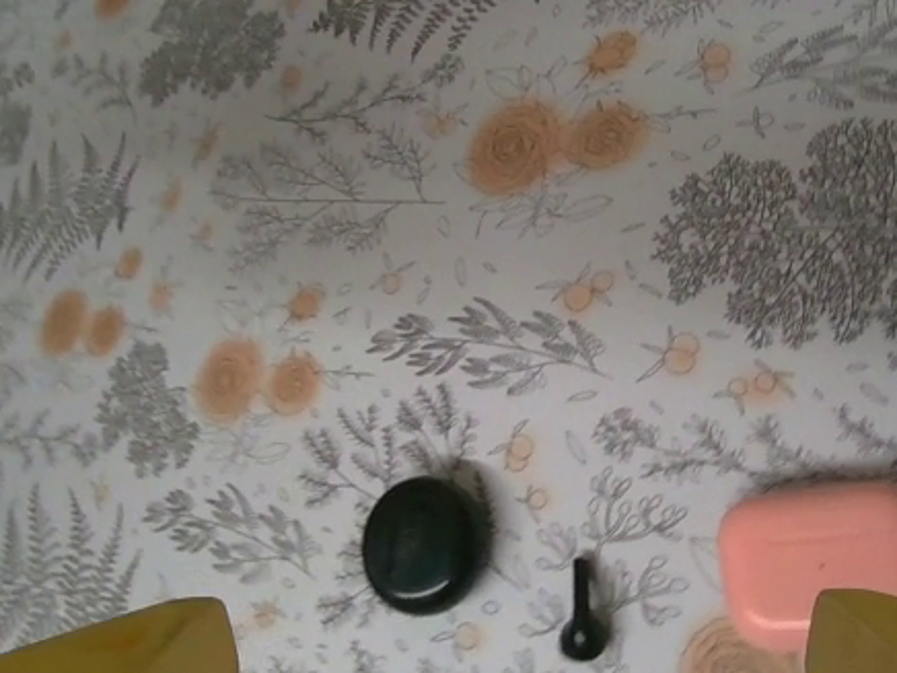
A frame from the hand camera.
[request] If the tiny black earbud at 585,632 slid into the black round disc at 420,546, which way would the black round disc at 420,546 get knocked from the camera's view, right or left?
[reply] Left.
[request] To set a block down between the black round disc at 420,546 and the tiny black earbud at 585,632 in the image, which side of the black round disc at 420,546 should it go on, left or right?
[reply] Right.
